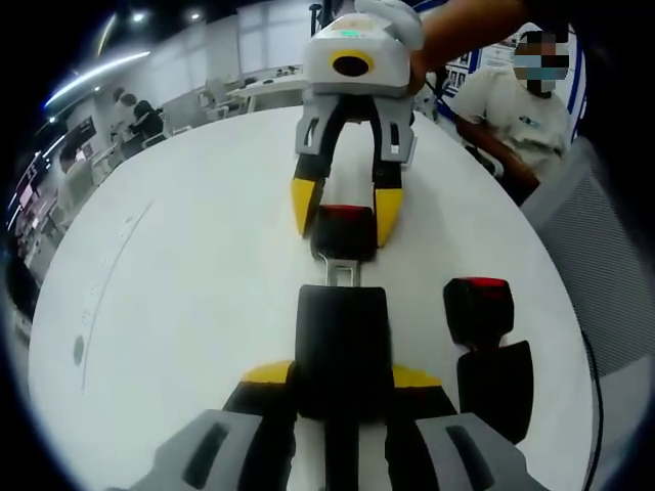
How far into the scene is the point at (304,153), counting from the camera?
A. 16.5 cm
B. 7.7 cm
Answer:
A
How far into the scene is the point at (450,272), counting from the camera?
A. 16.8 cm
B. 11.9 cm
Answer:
A
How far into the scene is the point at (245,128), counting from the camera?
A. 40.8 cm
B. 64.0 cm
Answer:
A
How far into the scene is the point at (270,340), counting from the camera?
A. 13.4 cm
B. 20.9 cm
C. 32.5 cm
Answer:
A
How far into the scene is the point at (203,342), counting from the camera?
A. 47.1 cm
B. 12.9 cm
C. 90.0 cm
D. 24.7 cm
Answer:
B
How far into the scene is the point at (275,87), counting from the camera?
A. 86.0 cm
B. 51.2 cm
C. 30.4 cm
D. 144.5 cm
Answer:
D
